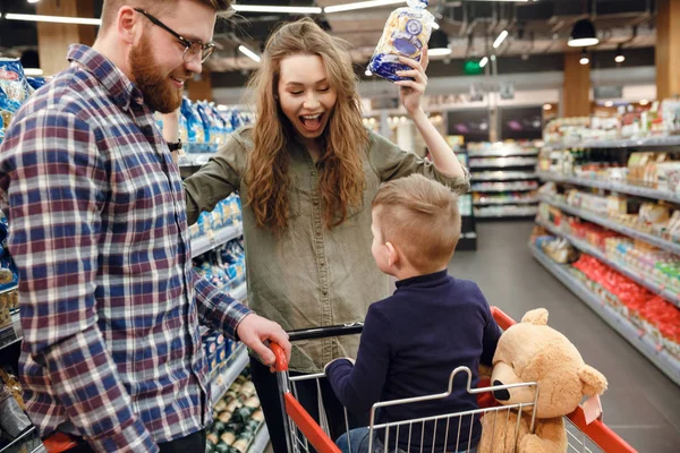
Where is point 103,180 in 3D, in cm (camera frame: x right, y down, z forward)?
(-41, -8, 106)

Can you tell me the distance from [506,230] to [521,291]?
250 inches

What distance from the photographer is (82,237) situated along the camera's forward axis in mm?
993

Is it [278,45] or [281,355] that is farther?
[278,45]

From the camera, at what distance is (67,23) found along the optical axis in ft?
33.6

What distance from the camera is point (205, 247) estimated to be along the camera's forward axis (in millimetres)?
2961

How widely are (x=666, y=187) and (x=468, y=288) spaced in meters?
4.32

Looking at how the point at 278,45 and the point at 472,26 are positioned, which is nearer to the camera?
the point at 278,45

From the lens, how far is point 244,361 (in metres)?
3.63

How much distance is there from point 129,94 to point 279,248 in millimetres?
815

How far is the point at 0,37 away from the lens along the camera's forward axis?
45.2ft

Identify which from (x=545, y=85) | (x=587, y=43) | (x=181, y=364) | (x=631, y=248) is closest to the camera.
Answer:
(x=181, y=364)

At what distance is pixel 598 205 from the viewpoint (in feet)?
23.4

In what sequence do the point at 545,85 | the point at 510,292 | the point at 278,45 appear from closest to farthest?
the point at 278,45, the point at 510,292, the point at 545,85

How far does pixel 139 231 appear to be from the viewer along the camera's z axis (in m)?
1.12

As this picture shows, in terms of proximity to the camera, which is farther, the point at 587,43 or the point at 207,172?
the point at 587,43

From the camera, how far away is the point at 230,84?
18.9 metres

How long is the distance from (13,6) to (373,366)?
38.0 feet

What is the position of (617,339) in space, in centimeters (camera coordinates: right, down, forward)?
(253, 103, 558)

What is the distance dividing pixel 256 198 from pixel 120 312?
0.78 metres

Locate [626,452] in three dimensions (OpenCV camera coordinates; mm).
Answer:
(568, 448, 1212)

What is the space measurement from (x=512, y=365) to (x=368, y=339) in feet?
1.18

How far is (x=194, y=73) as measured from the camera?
4.30ft
